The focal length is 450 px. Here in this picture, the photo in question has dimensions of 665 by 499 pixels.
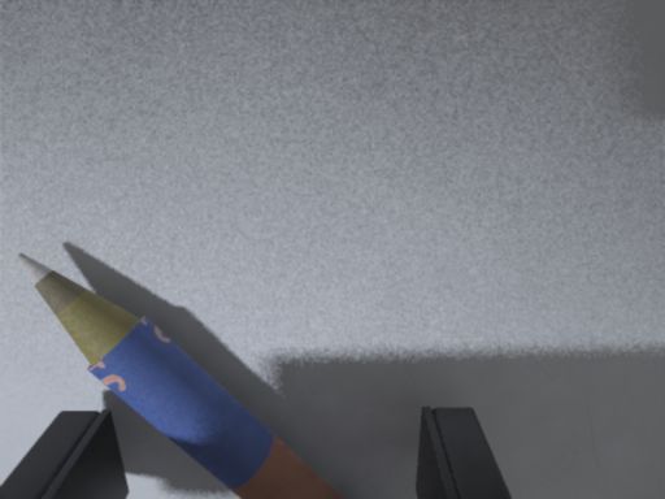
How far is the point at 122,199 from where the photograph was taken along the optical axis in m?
0.090

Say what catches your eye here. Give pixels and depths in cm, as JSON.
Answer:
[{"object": "marker", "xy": [175, 394], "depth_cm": 8.9}]

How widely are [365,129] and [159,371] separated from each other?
0.203 ft

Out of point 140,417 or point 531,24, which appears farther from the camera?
point 140,417

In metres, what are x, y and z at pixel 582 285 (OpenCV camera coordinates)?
(0.054, 0.008, 0.098)

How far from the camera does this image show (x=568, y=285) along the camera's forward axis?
0.097 metres

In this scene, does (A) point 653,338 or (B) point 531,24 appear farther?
(A) point 653,338

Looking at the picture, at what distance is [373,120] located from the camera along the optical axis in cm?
8.6

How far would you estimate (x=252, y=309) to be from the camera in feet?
0.322

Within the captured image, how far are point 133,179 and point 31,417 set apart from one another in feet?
0.209

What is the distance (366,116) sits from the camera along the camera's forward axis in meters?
0.086

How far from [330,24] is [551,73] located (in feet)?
0.137

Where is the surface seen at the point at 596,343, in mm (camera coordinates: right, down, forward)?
(60, 21, 102)

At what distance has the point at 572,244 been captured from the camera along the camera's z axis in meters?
0.095

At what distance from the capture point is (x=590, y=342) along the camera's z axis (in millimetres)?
102

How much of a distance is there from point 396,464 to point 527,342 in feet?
0.144

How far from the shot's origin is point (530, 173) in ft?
0.294
